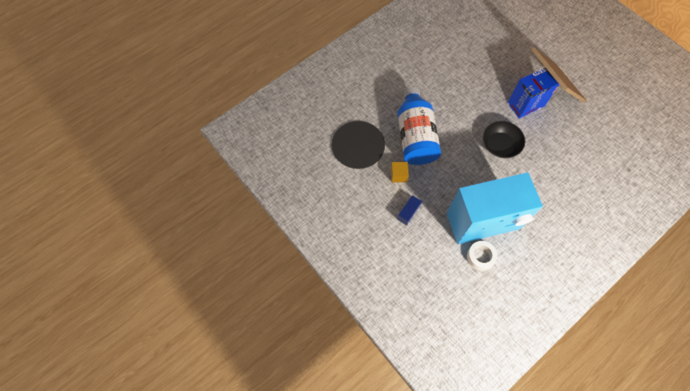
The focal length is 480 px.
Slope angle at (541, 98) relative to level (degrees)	90
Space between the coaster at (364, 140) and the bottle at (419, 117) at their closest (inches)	1.4
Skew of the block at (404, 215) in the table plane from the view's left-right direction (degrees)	55
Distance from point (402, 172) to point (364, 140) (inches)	4.3
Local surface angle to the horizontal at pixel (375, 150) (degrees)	0
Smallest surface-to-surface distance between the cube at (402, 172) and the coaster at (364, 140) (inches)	1.2
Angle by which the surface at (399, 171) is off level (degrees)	1
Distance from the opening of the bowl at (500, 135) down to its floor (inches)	0.8
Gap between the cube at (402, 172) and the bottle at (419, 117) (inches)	0.2
